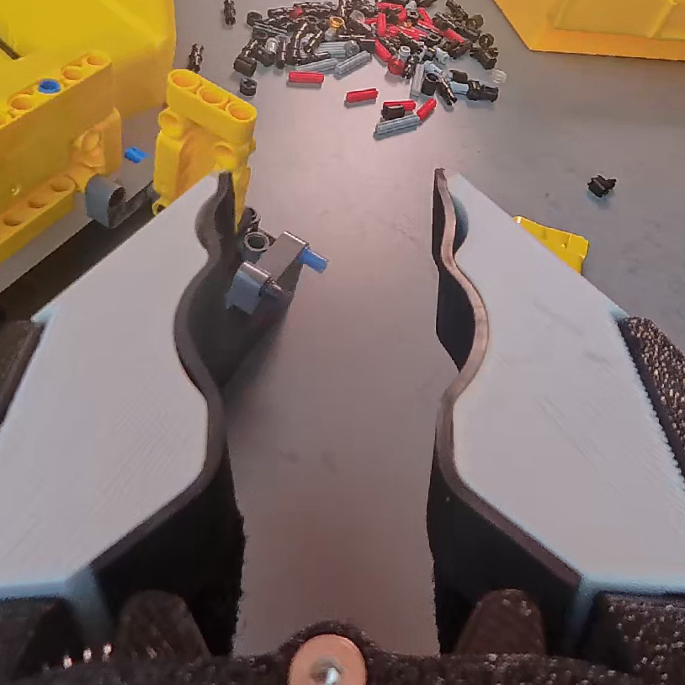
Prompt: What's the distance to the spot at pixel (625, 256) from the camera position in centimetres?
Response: Roughly 28.0 cm from the viewpoint.

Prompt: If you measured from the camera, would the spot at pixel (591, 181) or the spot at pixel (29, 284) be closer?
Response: Closer: the spot at pixel (29, 284)

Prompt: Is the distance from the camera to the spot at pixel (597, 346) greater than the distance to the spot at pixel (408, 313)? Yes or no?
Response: no

